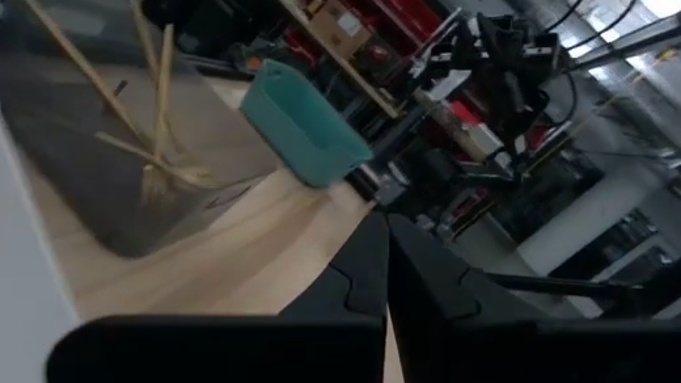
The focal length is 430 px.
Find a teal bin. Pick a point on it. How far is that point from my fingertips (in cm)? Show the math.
Where the fingertips would meet: pixel (389, 235), depth ≈ 11.0 cm
Teal bin: pixel (313, 159), depth ≈ 59.2 cm
Ahead = object depth - fingertip depth = 59.2 - 11.0 = 48.2 cm
Right of the fingertips ≈ -6.0 cm
Down from the fingertips ≈ -2.2 cm
Total distance = √(ahead² + right² + down²) = √(48.2² + (-6.0)² + (-2.2)²) = 48.6 cm
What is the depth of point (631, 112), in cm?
406.1
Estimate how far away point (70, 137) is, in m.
0.278
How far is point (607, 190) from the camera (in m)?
4.205
